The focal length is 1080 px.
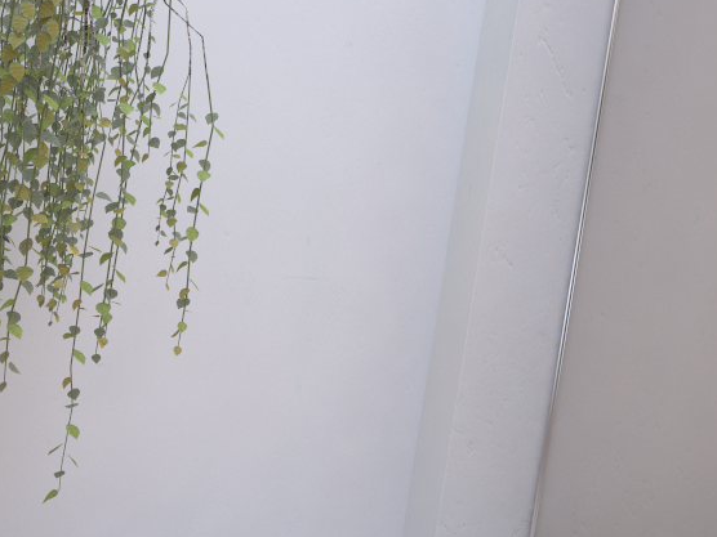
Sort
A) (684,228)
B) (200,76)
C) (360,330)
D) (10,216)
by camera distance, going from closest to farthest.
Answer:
1. (10,216)
2. (684,228)
3. (200,76)
4. (360,330)

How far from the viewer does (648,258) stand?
2.60 metres

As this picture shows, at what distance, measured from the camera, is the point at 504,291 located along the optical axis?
9.27 feet

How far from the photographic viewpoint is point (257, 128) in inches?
108

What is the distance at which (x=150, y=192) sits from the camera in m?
2.66

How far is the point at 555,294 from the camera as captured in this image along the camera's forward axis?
289cm

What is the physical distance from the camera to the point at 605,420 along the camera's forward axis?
2663 mm

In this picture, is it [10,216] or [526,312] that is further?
[526,312]

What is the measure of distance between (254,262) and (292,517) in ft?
2.20

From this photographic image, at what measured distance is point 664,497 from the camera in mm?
2408

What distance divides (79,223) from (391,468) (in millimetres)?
1152

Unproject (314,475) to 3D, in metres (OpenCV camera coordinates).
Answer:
(-0.10, 0.54, 2.86)

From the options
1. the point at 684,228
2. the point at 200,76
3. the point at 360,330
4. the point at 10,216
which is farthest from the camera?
the point at 360,330

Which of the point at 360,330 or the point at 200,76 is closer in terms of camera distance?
the point at 200,76

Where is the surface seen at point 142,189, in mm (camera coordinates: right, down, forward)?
(-495, -179, 2657)

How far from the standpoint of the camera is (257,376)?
279 centimetres

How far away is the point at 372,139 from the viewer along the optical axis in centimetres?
286

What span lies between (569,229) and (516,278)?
21 centimetres

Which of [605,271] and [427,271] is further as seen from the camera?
[427,271]

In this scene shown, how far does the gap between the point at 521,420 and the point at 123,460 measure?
1.00 m

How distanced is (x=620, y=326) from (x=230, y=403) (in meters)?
0.99

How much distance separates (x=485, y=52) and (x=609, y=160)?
0.45 meters

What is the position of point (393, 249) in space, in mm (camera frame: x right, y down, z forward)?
(94, -50, 2904)
